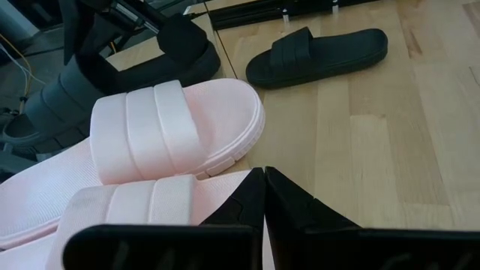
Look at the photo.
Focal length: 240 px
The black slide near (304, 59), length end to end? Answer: 23.5 centimetres
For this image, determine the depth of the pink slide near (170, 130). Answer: 17.0 centimetres
